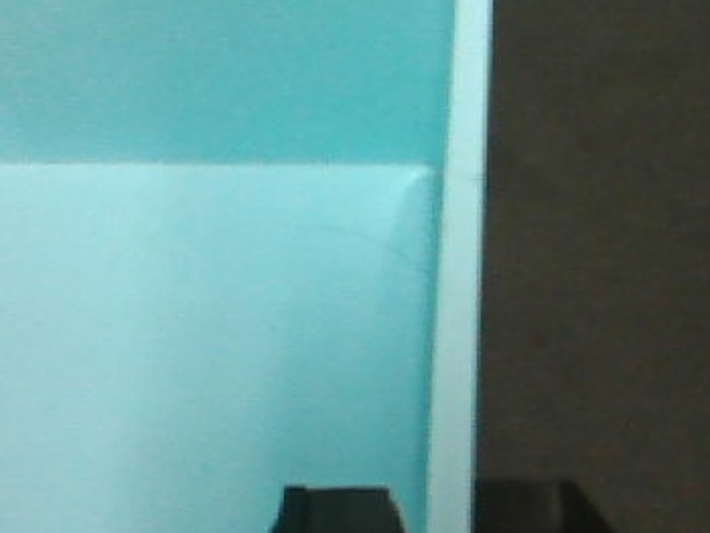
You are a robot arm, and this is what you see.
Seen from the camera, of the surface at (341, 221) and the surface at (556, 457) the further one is the surface at (556, 457).
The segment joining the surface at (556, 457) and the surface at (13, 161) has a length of 32.0 centimetres.
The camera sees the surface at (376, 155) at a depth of 23.3 centimetres.
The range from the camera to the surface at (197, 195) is 23.4 centimetres.
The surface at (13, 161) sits 24.1 centimetres from the camera.
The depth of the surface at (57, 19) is 23.1 centimetres.
